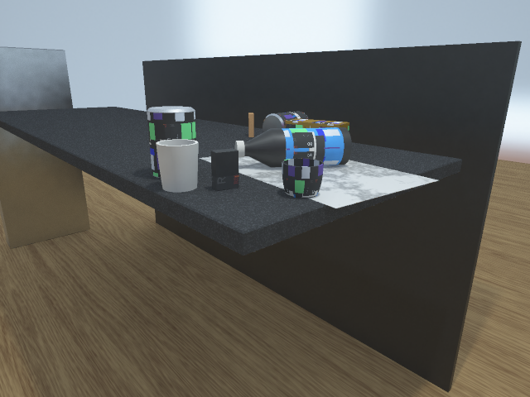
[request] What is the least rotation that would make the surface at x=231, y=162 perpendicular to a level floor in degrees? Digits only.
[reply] 0
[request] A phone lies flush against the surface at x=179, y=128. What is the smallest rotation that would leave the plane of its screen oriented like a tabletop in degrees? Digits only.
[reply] 90
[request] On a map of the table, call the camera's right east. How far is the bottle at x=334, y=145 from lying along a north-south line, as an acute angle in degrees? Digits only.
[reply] 77
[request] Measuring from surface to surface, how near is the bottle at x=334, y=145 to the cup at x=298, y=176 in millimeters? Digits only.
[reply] 107
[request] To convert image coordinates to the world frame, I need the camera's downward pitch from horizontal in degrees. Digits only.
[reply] 18
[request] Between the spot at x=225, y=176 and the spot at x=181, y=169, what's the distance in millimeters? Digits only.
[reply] 63
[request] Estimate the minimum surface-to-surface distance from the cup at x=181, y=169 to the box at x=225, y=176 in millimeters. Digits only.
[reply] 19
